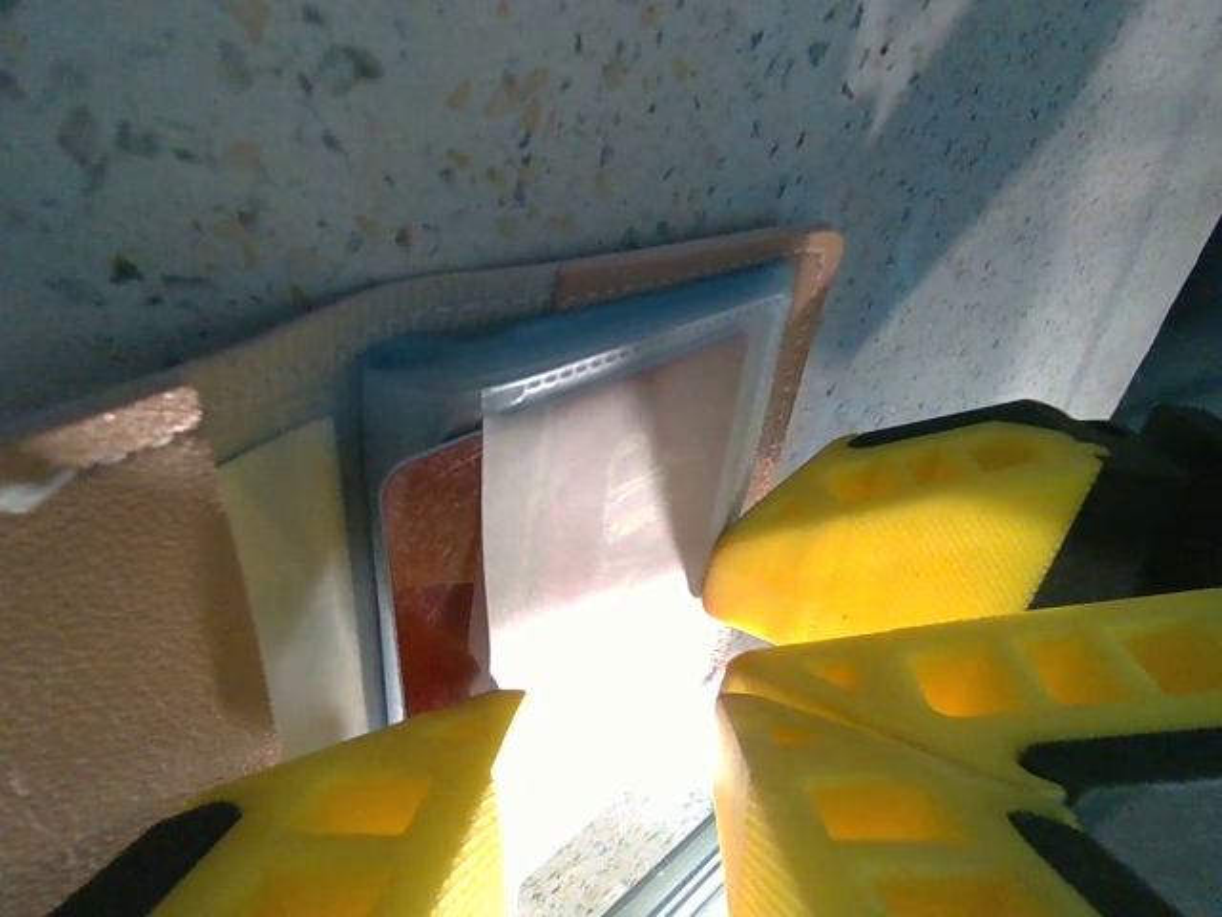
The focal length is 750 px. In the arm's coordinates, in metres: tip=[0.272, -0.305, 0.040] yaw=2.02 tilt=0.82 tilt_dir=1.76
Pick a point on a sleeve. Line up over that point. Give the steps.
Sleeve: pixel (611, 518)
Where the gripper would land: (542, 661)
Gap right in the picture ≈ 0.013 m
Gap up in the picture ≈ 0.018 m
Picture right, in the arm's axes = (cos(yaw), sin(yaw)) = (cos(2.02), sin(2.02)) = (-0.434, 0.901)
Picture up, in the arm's axes = (-sin(yaw), cos(yaw)) = (-0.901, -0.434)
Move = gap right * picture right + gap up * picture up = 0.013 * (-0.434, 0.901) + 0.018 * (-0.901, -0.434) = (-0.022, 0.004) m
New position = tip + move = (0.272, -0.305) + (-0.022, 0.004) = (0.250, -0.301) m
Distance to move = sqrt((-0.022)^2 + 0.004^2) = 0.022 m
Lined up to begin with (within 0.02 m)? 0.022 >= 0.02, so no
